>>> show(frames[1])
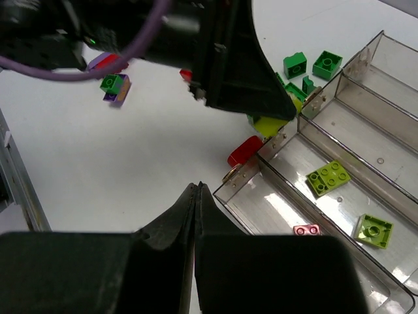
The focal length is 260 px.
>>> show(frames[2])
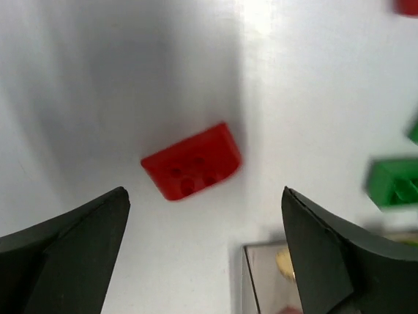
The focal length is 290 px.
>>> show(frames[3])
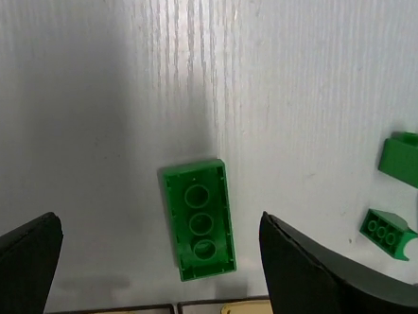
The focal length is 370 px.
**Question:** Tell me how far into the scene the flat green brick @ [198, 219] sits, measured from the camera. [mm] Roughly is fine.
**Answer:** 198

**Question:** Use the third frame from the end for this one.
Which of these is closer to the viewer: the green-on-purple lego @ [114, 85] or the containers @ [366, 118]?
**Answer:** containers

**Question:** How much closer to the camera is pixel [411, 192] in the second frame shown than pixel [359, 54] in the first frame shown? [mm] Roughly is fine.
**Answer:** 141

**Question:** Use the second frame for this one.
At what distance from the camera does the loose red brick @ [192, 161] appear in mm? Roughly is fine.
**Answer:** 180

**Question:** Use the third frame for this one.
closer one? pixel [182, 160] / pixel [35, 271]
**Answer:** pixel [35, 271]

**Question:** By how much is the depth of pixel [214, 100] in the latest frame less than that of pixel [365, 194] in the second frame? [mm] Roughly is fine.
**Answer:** 33

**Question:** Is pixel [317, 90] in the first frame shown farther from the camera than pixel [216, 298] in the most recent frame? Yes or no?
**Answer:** Yes.

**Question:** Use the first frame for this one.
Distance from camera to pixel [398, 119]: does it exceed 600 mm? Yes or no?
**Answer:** No.

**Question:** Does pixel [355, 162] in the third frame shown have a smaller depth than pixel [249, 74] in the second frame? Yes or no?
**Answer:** No.

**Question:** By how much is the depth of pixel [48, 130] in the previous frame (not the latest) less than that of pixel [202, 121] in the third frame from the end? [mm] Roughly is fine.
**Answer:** 269

